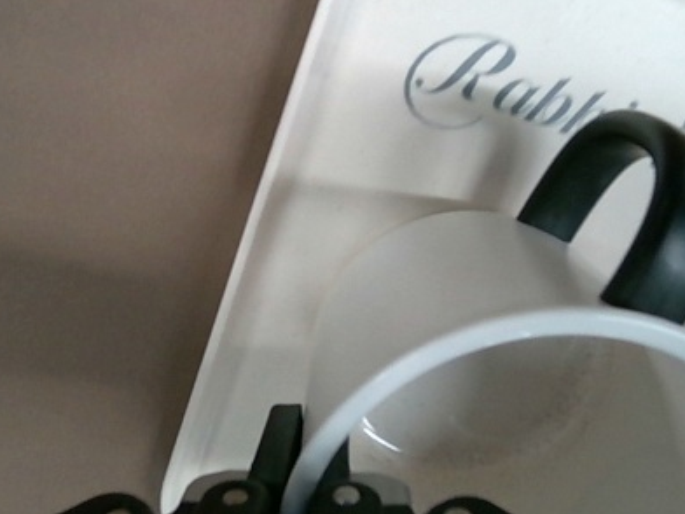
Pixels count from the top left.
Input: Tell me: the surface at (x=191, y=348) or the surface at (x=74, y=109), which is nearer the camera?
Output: surface at (x=74, y=109)
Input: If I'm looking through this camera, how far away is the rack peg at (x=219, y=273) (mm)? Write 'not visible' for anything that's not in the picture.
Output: not visible
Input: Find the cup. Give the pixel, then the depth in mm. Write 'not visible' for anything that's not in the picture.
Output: (x=607, y=488), 166 mm
